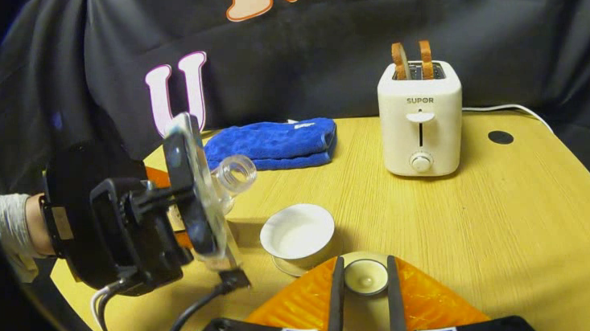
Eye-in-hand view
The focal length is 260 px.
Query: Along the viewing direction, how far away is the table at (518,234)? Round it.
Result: 22 centimeters
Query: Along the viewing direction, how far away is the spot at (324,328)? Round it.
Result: 8 centimeters
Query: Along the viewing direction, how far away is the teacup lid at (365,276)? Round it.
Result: 13 centimeters
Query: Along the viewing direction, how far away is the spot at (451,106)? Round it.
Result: 29 centimeters
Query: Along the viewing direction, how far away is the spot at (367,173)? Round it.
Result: 43 centimeters
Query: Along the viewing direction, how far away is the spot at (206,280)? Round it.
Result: 32 centimeters
